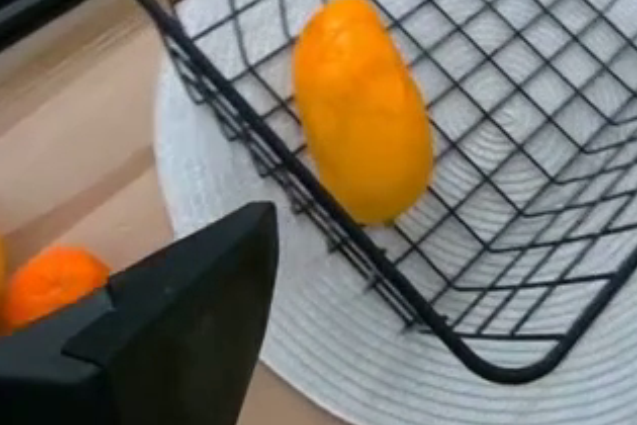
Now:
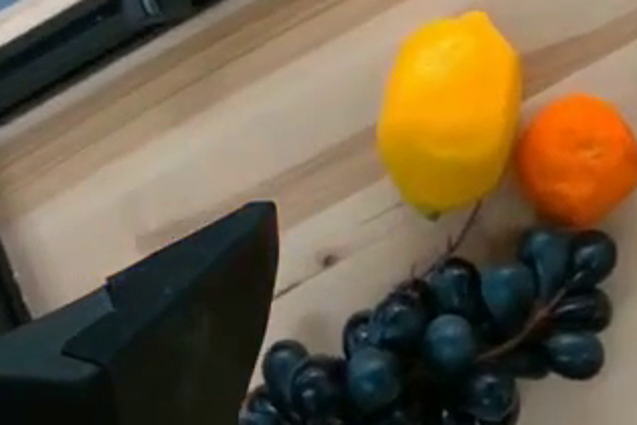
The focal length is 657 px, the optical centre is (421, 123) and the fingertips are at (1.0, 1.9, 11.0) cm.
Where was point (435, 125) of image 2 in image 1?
out of view
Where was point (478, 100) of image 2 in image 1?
out of view
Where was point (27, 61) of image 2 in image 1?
out of view
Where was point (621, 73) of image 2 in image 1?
[101, 225]
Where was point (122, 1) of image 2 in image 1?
out of view
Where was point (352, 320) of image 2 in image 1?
out of view
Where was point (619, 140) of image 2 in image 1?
[88, 275]
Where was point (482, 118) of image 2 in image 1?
out of view
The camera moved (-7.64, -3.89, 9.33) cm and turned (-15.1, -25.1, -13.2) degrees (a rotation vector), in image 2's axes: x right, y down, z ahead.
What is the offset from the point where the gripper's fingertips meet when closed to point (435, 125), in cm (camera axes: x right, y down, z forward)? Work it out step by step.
Match in image 1: out of view, so can't triangulate
Depth by eye ≈ 20.5 cm
Right of the camera = (x - centre x) · depth / focal length = (435 - 421) · 20.5 / 657 = 0.4 cm
Down from the camera = (y - centre y) · depth / focal length = (125 - 123) · 20.5 / 657 = 0.1 cm
Offset = (right, down, depth) - fingertips = (0.4, 0.1, 20.5) - (1.0, 1.9, 11.0) = (-0.6, -1.8, 9.5) cm
Between the fingers? no
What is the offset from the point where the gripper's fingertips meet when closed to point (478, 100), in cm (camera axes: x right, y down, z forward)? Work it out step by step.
Match in image 1: out of view, so can't triangulate
Depth by eye ≈ 20.6 cm
Right of the camera = (x - centre x) · depth / focal length = (478 - 421) · 20.6 / 657 = 1.8 cm
Down from the camera = (y - centre y) · depth / focal length = (100 - 123) · 20.6 / 657 = -0.7 cm
Offset = (right, down, depth) - fingertips = (1.8, -0.7, 20.6) - (1.0, 1.9, 11.0) = (0.8, -2.6, 9.6) cm
Between the fingers? no
